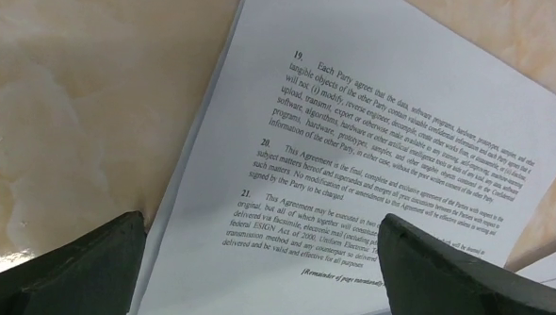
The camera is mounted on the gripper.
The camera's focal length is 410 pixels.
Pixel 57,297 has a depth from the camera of 8.4 cm.
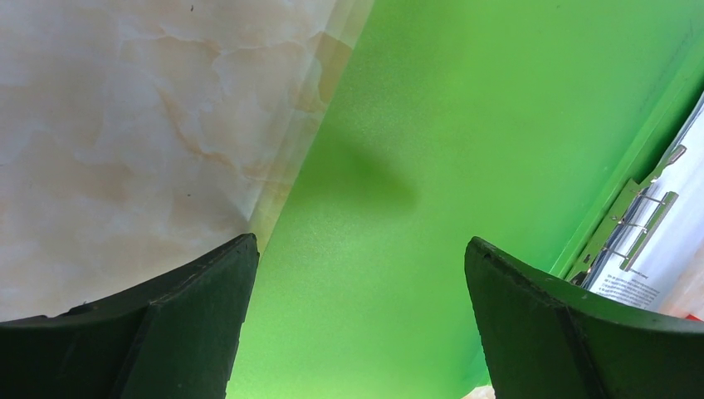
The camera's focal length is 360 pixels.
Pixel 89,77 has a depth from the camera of 10.7 cm.
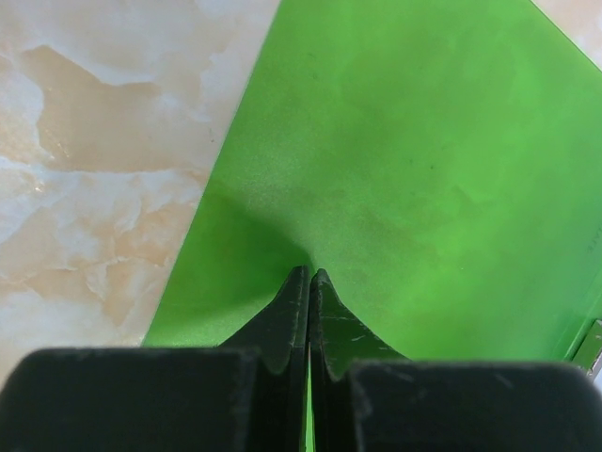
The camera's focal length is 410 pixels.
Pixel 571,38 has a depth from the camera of 17.1 cm.
